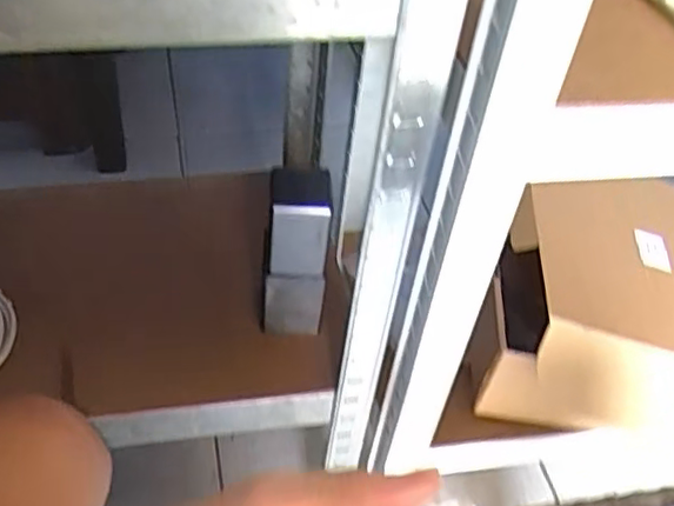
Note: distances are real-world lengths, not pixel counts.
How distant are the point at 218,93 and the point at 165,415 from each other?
2.303 ft

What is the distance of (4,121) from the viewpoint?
128.1cm

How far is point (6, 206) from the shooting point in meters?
0.738

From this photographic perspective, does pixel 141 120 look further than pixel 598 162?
Yes

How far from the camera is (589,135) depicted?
1.434 feet

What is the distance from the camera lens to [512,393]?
0.668 m

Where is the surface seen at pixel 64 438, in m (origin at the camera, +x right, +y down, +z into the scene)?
(-0.141, 0.096, 0.373)

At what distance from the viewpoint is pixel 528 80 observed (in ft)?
1.314

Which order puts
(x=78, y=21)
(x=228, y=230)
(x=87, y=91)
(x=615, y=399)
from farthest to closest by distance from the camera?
(x=87, y=91)
(x=228, y=230)
(x=615, y=399)
(x=78, y=21)

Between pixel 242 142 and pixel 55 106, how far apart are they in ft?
1.092

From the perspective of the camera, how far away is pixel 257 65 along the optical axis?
1.105 m

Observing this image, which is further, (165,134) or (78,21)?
(165,134)

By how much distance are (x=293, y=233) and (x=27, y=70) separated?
0.819 m

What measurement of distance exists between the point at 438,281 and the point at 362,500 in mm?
274

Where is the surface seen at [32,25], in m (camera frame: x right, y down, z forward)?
(-0.145, -0.109, 0.343)

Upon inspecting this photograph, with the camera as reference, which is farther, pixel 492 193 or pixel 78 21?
pixel 492 193

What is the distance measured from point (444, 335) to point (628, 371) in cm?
17.9

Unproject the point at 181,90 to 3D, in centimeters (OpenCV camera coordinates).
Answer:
(-24.9, -26.1, 116.6)

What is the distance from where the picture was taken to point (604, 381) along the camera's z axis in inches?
25.08

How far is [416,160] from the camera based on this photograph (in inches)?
17.94

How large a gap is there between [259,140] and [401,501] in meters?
1.093

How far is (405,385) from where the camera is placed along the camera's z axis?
60.0cm

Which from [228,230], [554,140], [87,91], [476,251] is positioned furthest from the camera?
[87,91]
